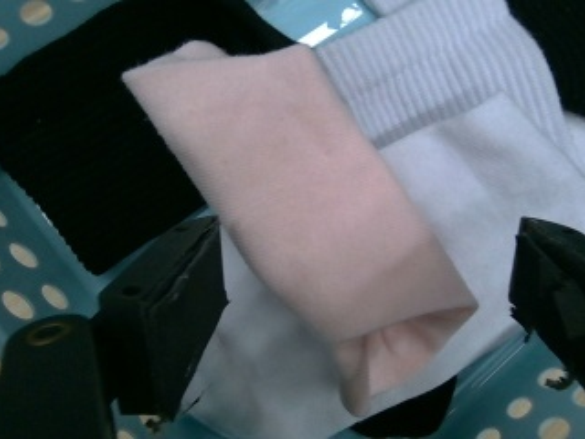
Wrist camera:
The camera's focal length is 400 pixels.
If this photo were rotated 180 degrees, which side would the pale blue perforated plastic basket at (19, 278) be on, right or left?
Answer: right
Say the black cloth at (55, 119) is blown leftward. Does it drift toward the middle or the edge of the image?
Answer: the edge
